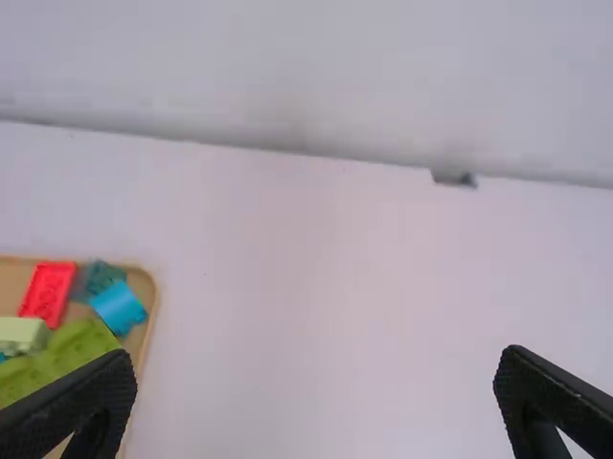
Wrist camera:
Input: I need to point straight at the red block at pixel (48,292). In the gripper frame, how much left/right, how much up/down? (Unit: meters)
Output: left: 0.234; down: 0.117
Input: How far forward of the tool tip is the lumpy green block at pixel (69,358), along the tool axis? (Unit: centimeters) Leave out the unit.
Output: 14.3
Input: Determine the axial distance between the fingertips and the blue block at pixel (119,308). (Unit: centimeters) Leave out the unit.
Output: 18.4
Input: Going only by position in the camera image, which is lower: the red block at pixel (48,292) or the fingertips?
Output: the fingertips
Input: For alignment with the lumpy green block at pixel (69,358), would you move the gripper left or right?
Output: left
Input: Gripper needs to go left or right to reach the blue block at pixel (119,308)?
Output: left
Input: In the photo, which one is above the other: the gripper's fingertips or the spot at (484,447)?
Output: the gripper's fingertips
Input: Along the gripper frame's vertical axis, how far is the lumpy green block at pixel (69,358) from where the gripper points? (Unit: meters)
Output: down: 0.139
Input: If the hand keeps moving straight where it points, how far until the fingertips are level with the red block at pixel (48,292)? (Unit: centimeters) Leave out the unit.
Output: 19.9
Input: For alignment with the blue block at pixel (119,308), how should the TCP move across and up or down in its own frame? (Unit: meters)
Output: left: 0.166; down: 0.123
